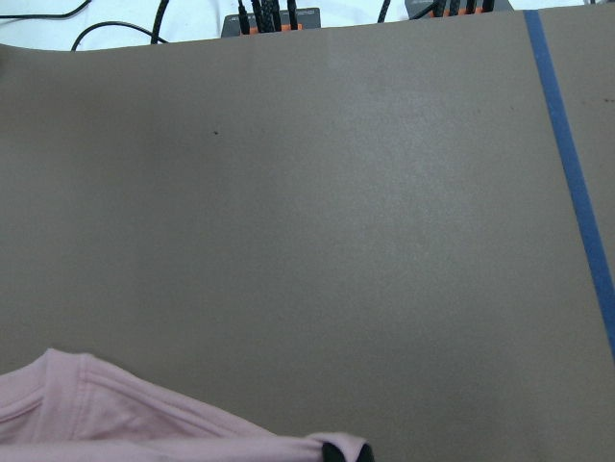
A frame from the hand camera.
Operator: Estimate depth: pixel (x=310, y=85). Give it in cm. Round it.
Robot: 30 centimeters
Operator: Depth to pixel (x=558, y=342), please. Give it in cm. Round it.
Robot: 23 centimeters
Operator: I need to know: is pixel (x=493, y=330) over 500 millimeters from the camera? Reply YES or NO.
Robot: NO
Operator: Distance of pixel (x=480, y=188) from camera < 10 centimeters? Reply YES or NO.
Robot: NO
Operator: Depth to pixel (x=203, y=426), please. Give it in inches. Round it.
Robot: 9 inches
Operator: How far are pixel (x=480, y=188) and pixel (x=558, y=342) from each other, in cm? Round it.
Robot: 9 centimeters
